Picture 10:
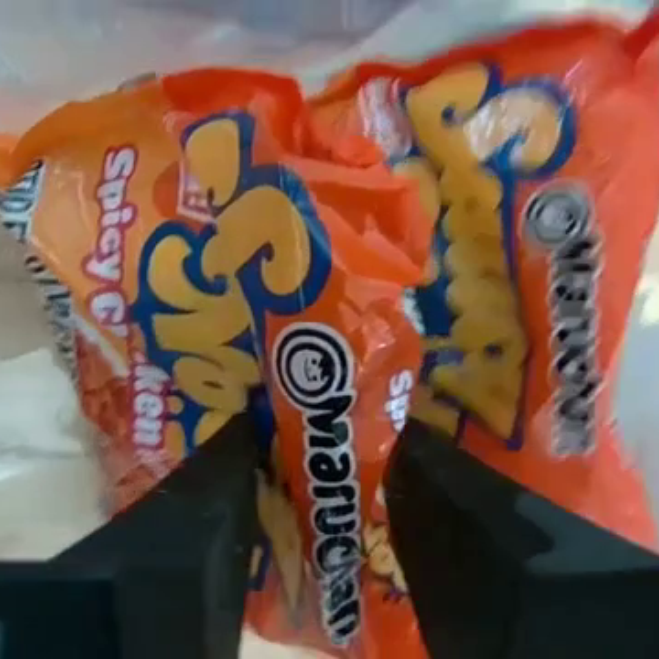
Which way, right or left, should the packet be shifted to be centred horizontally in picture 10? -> right
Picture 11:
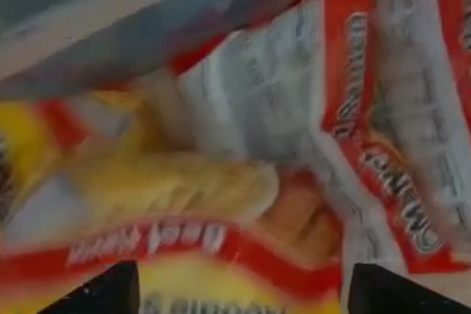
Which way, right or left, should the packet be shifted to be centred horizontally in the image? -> left
